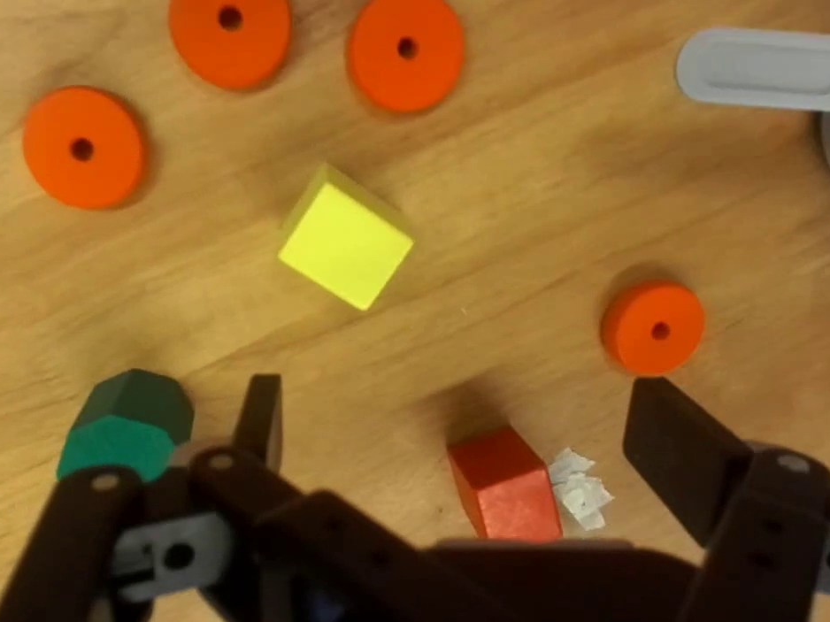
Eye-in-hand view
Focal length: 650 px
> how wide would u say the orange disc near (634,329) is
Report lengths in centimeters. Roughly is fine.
4 cm
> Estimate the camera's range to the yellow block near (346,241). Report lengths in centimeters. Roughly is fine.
20 cm
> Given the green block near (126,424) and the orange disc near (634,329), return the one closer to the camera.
the green block
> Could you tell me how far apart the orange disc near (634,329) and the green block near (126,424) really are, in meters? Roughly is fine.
0.18 m
